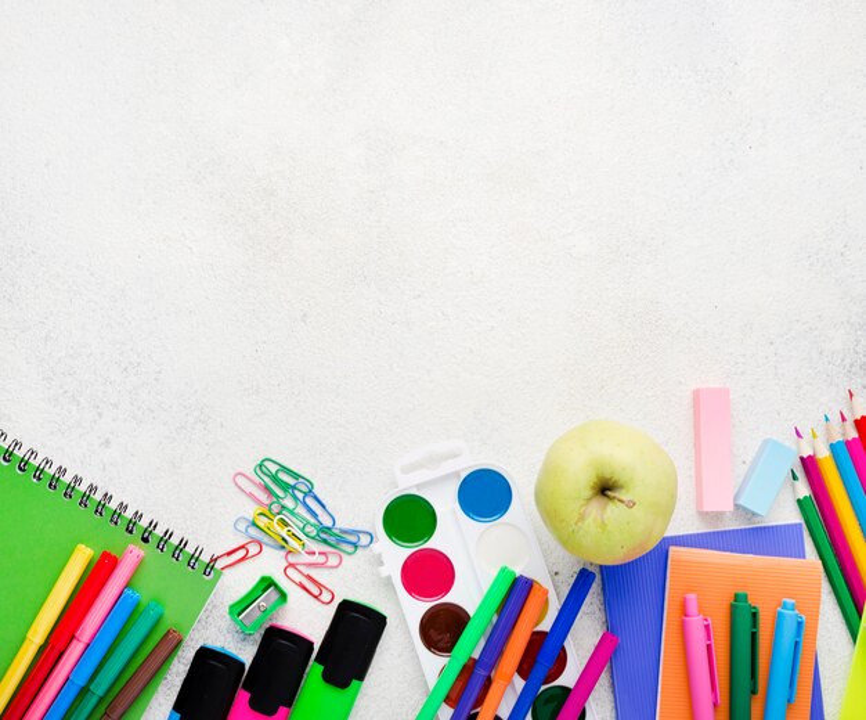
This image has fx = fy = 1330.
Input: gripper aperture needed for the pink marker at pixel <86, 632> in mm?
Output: 9 millimetres
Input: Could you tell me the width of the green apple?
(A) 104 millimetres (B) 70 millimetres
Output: B
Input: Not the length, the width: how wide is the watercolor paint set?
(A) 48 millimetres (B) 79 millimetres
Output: B
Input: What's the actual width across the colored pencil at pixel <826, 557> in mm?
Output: 8 millimetres
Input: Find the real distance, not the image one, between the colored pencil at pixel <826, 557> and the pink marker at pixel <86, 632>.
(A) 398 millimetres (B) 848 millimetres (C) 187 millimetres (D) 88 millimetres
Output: A
